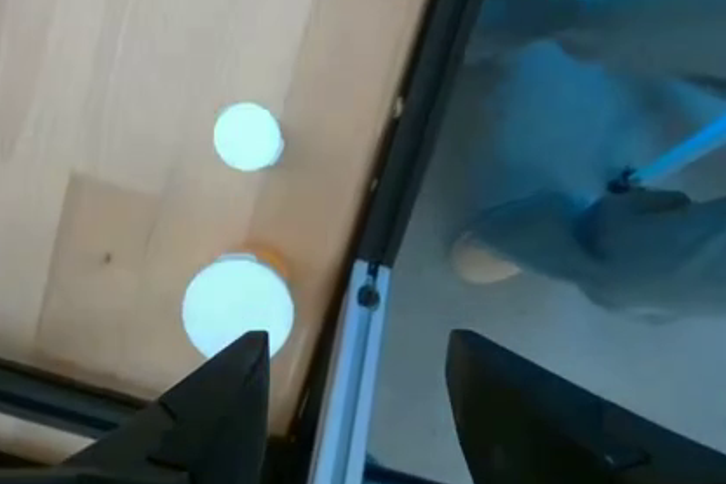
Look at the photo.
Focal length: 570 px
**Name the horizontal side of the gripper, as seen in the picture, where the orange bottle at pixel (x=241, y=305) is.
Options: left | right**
left

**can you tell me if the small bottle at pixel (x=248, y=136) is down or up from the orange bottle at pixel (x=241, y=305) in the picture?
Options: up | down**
up

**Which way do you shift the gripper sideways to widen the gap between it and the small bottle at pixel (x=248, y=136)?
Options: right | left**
right

